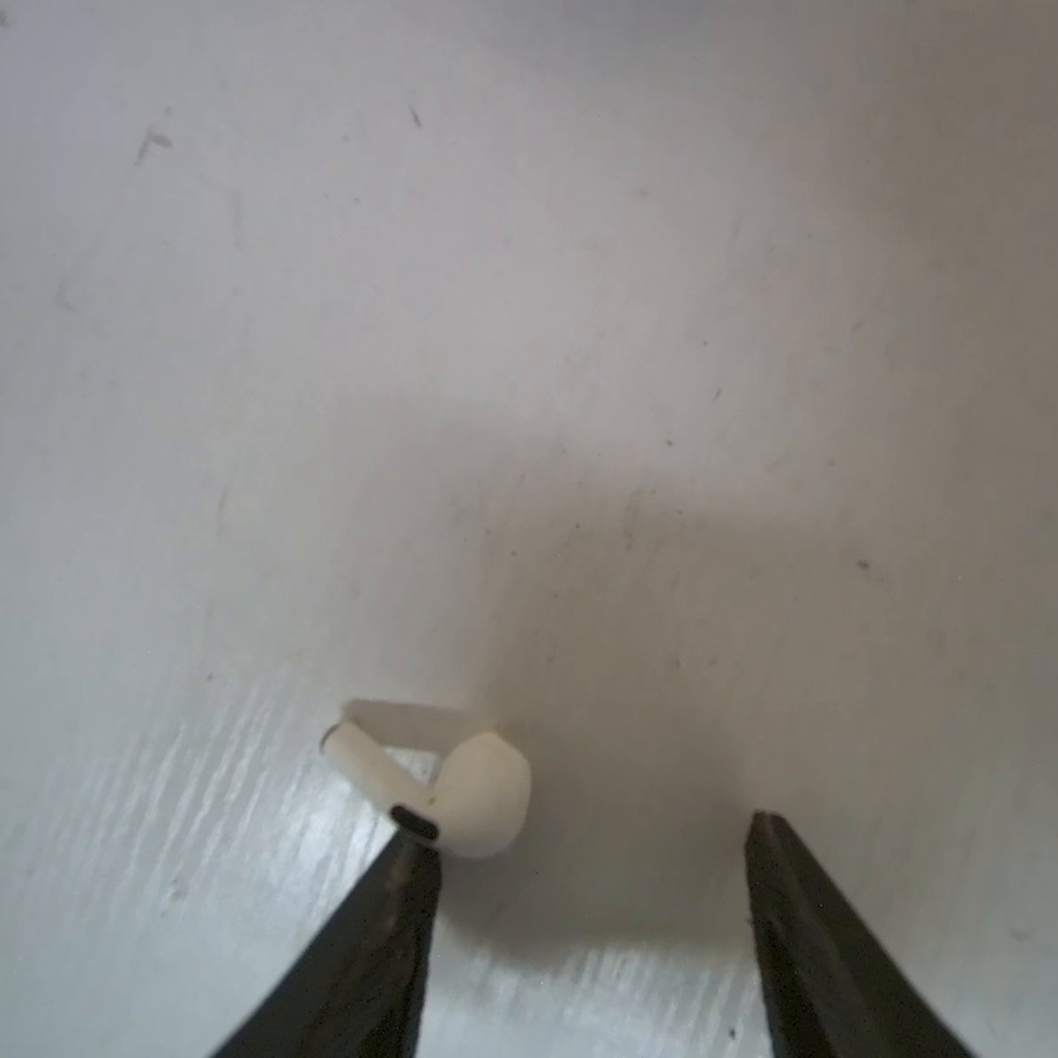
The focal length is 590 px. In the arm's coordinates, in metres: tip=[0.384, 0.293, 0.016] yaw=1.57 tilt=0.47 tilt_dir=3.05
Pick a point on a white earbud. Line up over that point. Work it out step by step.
White earbud: pixel (465, 813)
Spot straight below the gripper: (588, 832)
Gap right in the picture ≈ -0.020 m
Gap up in the picture ≈ 0.007 m
Picture right, in the arm's axes = (cos(yaw), sin(yaw)) = (cos(1.57), sin(1.57)) = (0.001, 1.000)
Picture up, in the arm's axes = (-sin(yaw), cos(yaw)) = (-1.000, 0.001)
Move = gap right * picture right + gap up * picture up = -0.020 * (0.001, 1.000) + 0.007 * (-1.000, 0.001) = (-0.007, -0.020) m
New position = tip + move = (0.384, 0.293) + (-0.007, -0.020) = (0.377, 0.273) m
Distance to move = sqrt((-0.007)^2 + (-0.020)^2) = 0.021 m
Lined up already (within 0.02 m)? 0.021 >= 0.02, so no
